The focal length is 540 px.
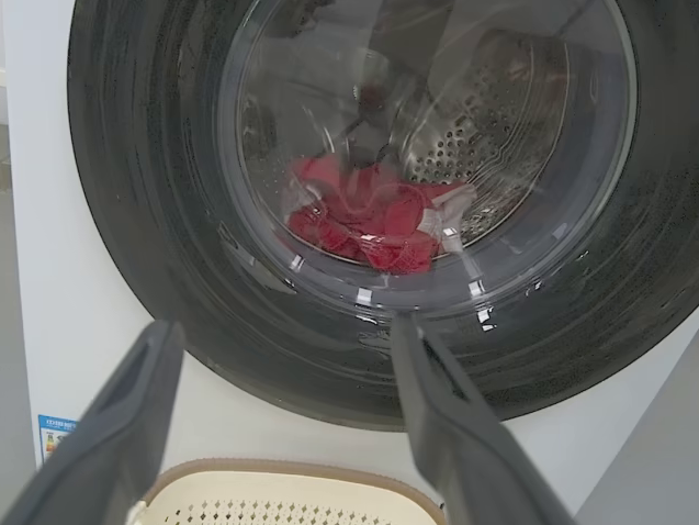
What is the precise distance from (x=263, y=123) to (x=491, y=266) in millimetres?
223

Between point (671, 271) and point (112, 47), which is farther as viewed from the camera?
point (671, 271)

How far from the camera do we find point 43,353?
0.443 m

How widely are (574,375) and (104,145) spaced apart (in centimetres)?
37.3

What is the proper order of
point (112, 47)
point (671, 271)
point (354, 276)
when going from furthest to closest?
point (354, 276)
point (671, 271)
point (112, 47)

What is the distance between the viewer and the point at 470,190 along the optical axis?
47.3 centimetres

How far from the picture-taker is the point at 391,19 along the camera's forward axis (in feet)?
1.258

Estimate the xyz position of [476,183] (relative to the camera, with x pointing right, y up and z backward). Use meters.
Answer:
(0.109, 0.067, -0.468)

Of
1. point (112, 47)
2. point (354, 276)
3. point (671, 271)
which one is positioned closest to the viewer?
point (112, 47)

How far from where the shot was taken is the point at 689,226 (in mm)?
372

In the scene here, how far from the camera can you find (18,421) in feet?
1.983

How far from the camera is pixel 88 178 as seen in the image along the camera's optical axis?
0.344 meters

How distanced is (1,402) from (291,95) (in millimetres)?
529

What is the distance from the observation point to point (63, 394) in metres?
0.467

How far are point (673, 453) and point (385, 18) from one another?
815 mm

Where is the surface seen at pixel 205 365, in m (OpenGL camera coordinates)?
(-0.115, -0.082, -0.422)

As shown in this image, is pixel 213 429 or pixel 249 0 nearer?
pixel 249 0

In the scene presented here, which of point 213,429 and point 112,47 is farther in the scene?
point 213,429

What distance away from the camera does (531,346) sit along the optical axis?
1.358ft

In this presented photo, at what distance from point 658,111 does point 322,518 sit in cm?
44.0

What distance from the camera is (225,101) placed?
36.8 centimetres

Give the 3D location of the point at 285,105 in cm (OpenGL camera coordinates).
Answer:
(-5.1, 12.5, -42.1)

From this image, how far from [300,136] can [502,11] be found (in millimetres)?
178
